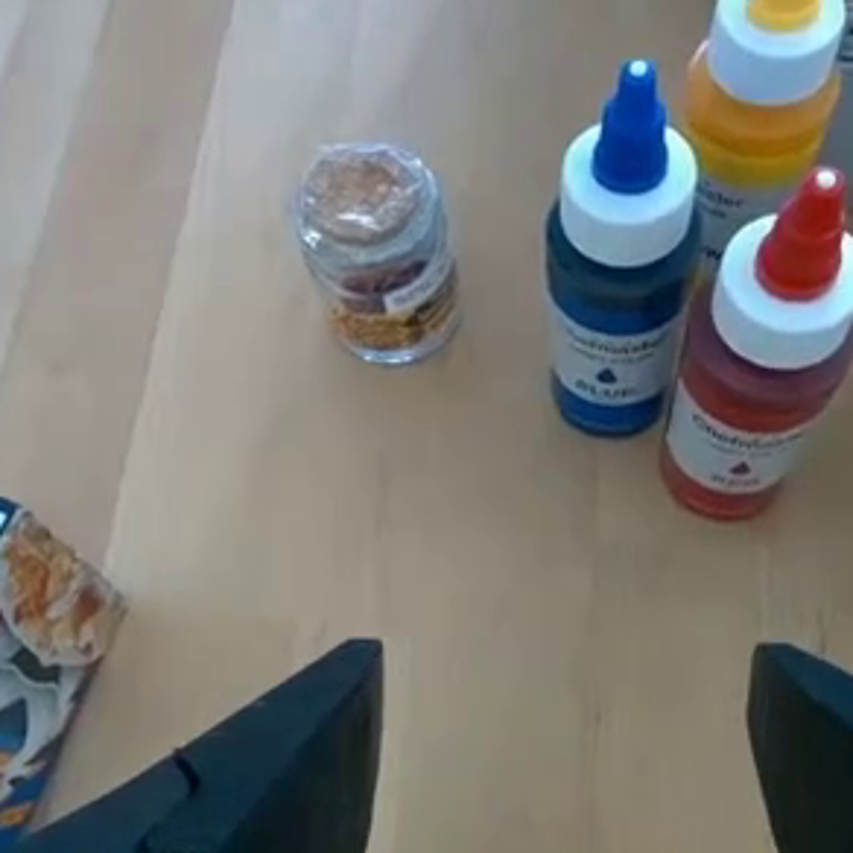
Determine the physical width of the small spice jar @ (372, 217). Answer: About 0.036 metres
Tell me the width of the blue bottle @ (626, 220) in the real world. Answer: About 0.032 metres
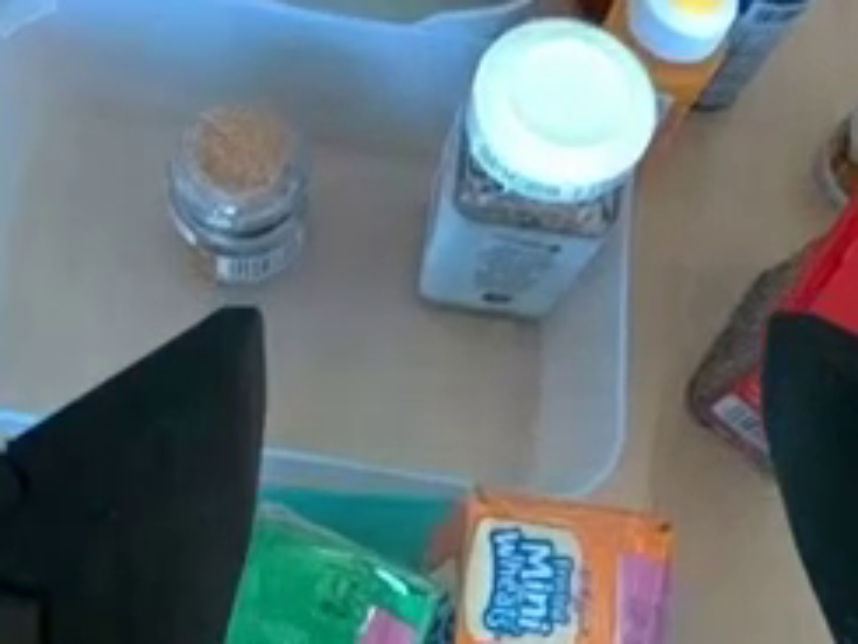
Determine the physical width of the small jar @ (239, 155). Answer: About 0.037 metres
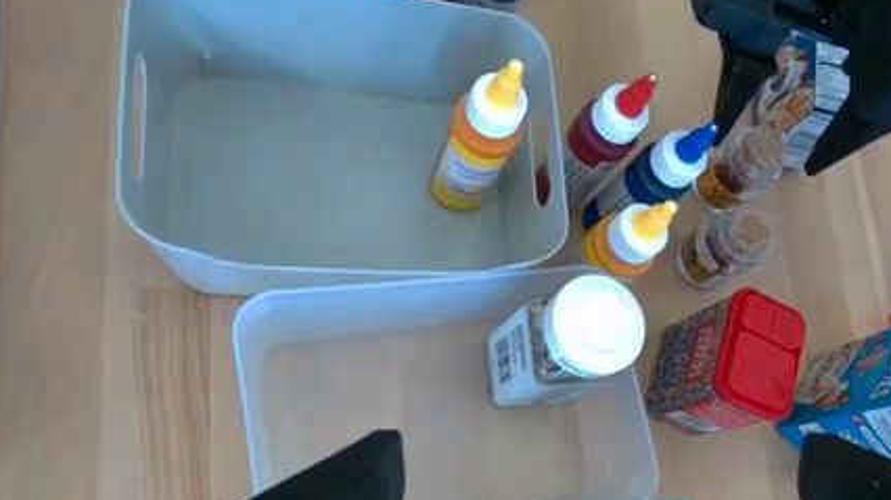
Determine the physical width of the yellow bottle @ (494, 103). Answer: About 0.032 metres
